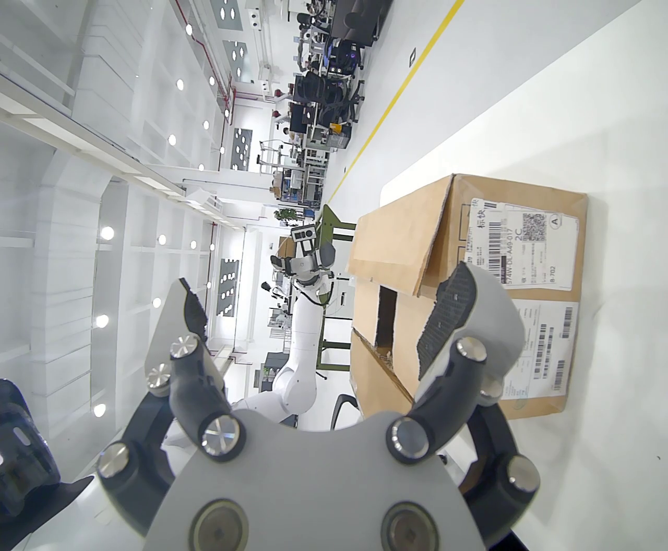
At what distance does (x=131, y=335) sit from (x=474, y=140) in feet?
19.923

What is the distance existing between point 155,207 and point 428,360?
20.843 ft

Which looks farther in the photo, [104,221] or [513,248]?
[104,221]

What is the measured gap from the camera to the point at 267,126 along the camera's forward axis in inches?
251.18

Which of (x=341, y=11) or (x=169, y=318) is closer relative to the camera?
(x=169, y=318)

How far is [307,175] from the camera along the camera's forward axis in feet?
18.761

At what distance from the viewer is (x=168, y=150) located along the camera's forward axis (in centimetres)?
504.0

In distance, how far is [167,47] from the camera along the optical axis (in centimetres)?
452.7

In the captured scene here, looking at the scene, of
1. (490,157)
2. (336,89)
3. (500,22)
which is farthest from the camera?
(336,89)

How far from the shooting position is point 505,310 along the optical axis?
7.7 centimetres

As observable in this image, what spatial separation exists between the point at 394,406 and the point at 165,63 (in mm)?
6711

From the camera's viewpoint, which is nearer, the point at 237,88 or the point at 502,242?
the point at 502,242

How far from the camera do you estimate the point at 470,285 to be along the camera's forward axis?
0.087m

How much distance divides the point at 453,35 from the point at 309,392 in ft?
6.922

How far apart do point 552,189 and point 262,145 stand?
698.5 cm

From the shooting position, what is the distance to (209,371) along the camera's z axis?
0.251 ft

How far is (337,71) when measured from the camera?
3.681 m

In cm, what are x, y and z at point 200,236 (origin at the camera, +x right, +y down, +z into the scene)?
(-335.1, -80.4, 679.6)

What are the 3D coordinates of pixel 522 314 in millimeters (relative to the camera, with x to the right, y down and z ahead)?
(197, 48, 232)

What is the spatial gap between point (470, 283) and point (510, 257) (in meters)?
0.189

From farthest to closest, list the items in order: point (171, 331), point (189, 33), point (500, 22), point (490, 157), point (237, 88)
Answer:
point (237, 88) > point (189, 33) > point (500, 22) > point (490, 157) > point (171, 331)

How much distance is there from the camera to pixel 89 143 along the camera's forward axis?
3.229 metres

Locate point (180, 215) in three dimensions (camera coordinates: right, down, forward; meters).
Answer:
(-3.477, -1.226, 6.019)
